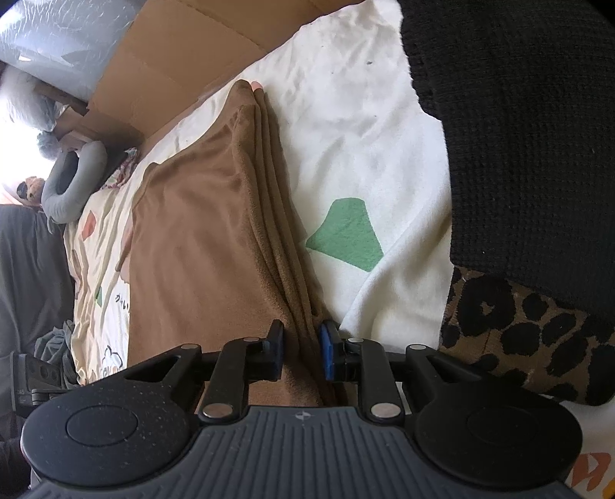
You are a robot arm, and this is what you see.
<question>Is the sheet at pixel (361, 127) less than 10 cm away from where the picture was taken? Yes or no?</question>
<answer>no</answer>
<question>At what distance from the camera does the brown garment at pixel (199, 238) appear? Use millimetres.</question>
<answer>Estimated at 214 mm.</answer>
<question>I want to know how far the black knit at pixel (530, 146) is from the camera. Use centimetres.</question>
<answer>Depth: 5.6 cm.</answer>
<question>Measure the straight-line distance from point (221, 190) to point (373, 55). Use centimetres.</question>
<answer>About 16.9 cm, straight-line.</answer>
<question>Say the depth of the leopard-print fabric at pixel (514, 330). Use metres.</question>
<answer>Estimated at 0.086 m.</answer>
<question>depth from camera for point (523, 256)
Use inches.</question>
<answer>Looks like 2.9 in.</answer>
